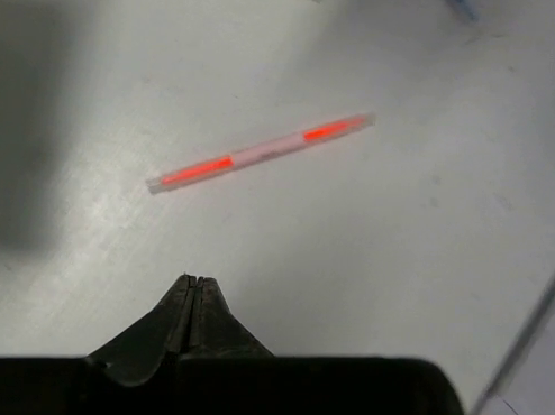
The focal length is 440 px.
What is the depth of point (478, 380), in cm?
28.9
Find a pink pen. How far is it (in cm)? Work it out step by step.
Pixel: (270, 149)
Edge pixels: (148, 188), (373, 117)
Size in pixels = sqrt((373 - 148)**2 + (188 - 117)**2) = 236 px
True size ~ 15.6 cm
Distance = focal length * true size / size in pixels = 440 * 15.6 / 236 = 29.1 cm
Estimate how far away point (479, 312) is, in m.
0.293
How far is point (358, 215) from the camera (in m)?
0.288
